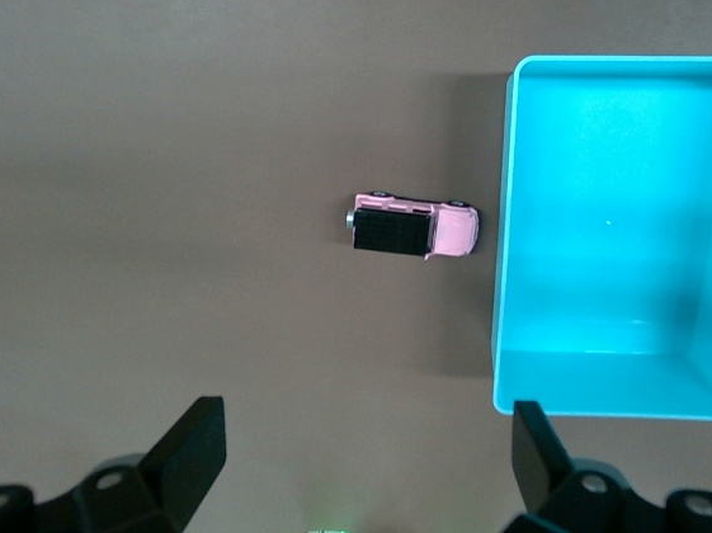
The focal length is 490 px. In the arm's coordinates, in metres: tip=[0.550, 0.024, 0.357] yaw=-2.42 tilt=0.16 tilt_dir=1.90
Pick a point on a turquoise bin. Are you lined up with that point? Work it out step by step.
Turquoise bin: pixel (654, 171)
Spot straight below the gripper: (410, 205)
Gap right in the picture ≈ 0.241 m
Gap up in the picture ≈ 0.026 m
Picture right, in the arm's axes = (cos(yaw), sin(yaw)) = (cos(-2.42), sin(-2.42)) = (-0.751, -0.661)
Picture up, in the arm's axes = (-sin(yaw), cos(yaw)) = (0.661, -0.751)
Move = gap right · picture right + gap up · picture up = 0.241 · (-0.751, -0.661) + 0.026 · (0.661, -0.751) = (-0.164, -0.179) m
Goal = tip + move = (0.550, 0.024) + (-0.164, -0.179) = (0.386, -0.155) m
Distance to move = √((-0.164)² + (-0.179)²) = 0.243 m
Lined up (within 0.02 m)? 0.243 ≥ 0.02, so no
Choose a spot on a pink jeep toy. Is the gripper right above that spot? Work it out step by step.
Pink jeep toy: pixel (386, 222)
Spot straight below the gripper: (410, 205)
Gap right in the picture ≈ -0.023 m
Gap up in the picture ≈ -0.014 m
Picture right, in the arm's axes = (cos(yaw), sin(yaw)) = (cos(-2.42), sin(-2.42)) = (-0.751, -0.661)
Picture up, in the arm's axes = (-sin(yaw), cos(yaw)) = (0.661, -0.751)
Move = gap right · picture right + gap up · picture up = -0.023 · (-0.751, -0.661) + (-0.014) · (0.661, -0.751) = (0.008, 0.026) m
Goal = tip + move = (0.550, 0.024) + (0.008, 0.026) = (0.558, 0.050) m
Distance to move = √(0.008² + 0.026²) = 0.027 m
Lined up (within 0.02 m)? 0.027 ≥ 0.02, so no
